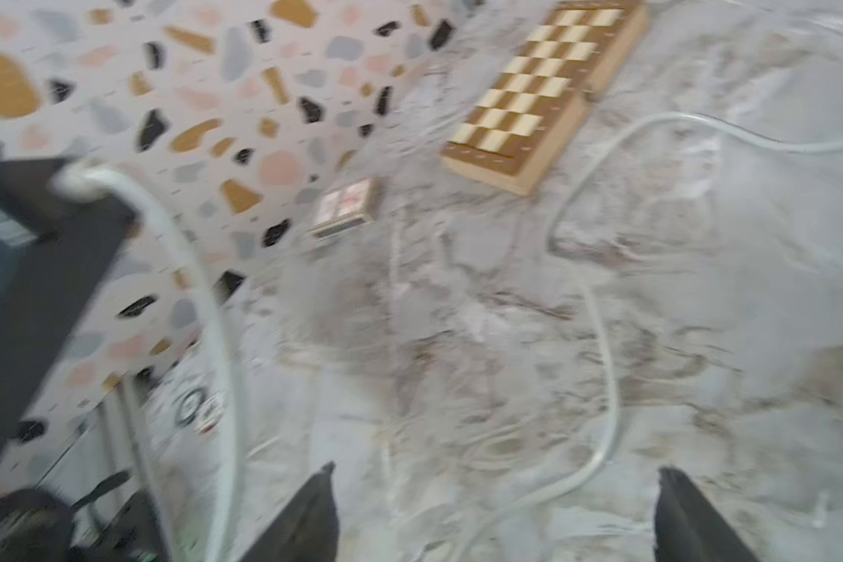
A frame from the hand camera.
Distance between end-effector fingertips and the chessboard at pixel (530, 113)? Measure in millimetres. -> 436
